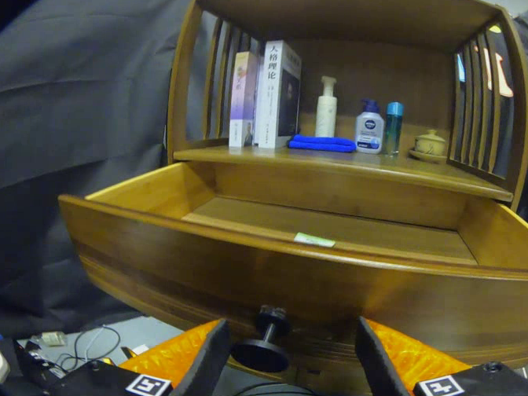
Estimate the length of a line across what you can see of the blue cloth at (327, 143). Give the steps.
True span ≈ 13.2 cm
Edges: (290, 140), (354, 146)
Span in the image = sqrt((354 - 290)^2 + (146 - 140)^2) = 64 px
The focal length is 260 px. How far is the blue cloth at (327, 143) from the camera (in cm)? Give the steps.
Depth = focal length * true span / span in the image = 260 * 13.2 / 64 = 53.6 cm
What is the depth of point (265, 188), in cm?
47.6
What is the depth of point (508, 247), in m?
0.23
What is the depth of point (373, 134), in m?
0.51
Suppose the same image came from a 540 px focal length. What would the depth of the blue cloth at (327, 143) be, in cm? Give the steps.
Depth = focal length * true span / span in the image = 540 * 13.2 / 64 = 111.4 cm
